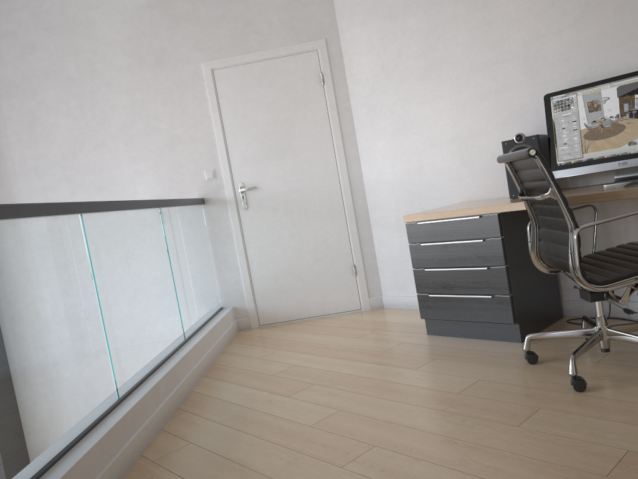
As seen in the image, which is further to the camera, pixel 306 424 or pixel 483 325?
pixel 483 325

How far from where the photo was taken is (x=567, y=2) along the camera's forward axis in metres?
2.99

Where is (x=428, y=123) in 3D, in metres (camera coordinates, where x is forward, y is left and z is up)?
(3.78, -0.75, 0.79)

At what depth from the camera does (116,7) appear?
4.30m

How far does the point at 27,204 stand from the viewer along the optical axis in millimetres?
1969

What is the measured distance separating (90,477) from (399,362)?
5.31ft

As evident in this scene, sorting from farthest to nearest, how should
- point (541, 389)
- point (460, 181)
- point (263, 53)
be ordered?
point (263, 53), point (460, 181), point (541, 389)

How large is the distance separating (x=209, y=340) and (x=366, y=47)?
2.37 meters

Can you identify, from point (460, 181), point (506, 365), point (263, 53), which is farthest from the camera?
point (263, 53)

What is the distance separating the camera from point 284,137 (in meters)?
4.32

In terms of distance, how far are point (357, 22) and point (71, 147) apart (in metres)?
2.45

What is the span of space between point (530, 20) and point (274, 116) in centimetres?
196

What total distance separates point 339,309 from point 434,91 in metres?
1.80

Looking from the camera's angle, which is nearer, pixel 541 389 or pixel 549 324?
pixel 541 389

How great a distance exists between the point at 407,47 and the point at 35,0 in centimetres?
293

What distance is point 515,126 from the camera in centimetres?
333

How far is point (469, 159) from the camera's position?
3.60m

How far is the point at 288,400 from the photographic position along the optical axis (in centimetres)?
268

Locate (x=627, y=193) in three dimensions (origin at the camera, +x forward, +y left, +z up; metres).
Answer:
(2.39, -1.33, 0.20)

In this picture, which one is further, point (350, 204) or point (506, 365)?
point (350, 204)

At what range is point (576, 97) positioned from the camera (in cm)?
290

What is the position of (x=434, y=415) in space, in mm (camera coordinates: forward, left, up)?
(2231, -467, -708)

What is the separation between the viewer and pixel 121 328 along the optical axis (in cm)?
259
